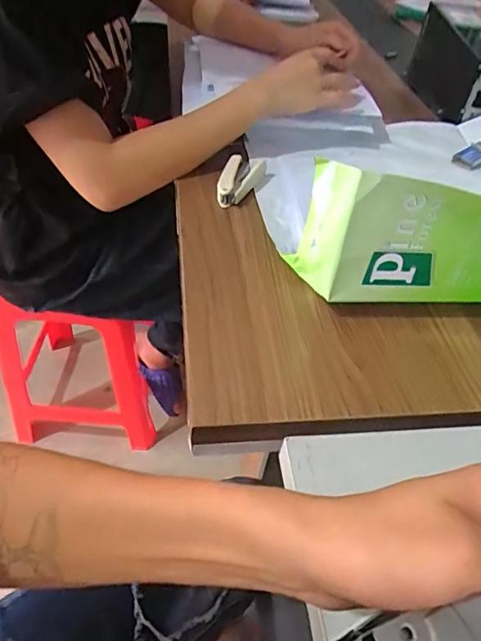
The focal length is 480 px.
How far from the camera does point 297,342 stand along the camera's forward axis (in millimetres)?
406

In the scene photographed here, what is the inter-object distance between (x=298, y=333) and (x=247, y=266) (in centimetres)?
9.4

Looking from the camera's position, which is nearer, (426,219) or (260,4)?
(426,219)

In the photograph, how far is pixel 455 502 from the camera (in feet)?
0.65

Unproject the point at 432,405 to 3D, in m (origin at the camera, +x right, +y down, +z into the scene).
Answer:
(0.149, 0.066, 0.376)

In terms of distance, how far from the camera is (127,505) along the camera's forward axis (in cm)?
24.4

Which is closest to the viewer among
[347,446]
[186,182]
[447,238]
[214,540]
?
[214,540]

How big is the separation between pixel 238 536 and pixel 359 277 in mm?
250

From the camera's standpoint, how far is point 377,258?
1.294 feet

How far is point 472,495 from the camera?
200mm

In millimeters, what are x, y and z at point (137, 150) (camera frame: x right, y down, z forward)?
(-116, -191, 544)

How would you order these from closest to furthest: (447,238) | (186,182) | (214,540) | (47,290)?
(214,540) → (447,238) → (186,182) → (47,290)

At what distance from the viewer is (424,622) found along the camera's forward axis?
0.614ft

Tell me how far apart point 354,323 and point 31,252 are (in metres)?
0.51

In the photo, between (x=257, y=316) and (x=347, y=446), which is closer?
(x=347, y=446)

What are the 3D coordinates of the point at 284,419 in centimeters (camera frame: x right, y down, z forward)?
(3.2, 7.3, 35.6)

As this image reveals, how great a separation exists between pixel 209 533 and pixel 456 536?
0.353 feet

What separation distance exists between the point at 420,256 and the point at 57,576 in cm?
34.2

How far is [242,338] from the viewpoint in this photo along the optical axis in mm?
402

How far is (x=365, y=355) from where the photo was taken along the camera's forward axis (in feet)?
1.34

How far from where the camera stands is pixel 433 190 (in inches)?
13.88

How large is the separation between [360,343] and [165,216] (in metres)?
0.39

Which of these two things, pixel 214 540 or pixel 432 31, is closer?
pixel 214 540
